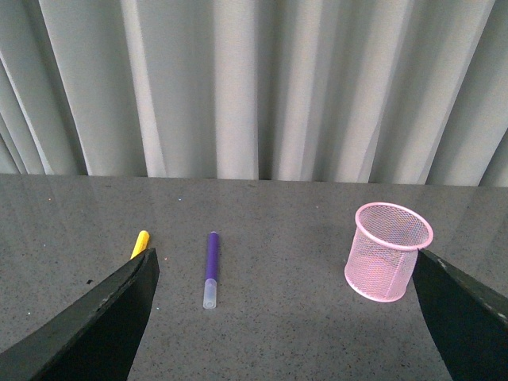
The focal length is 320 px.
end effector aim correction toward the purple pen: 64 millimeters left, 230 millimeters down
end effector tip to the cup distance: 294 millimeters
jaw tips to the purple pen forward along the gripper's axis: 242 millimeters
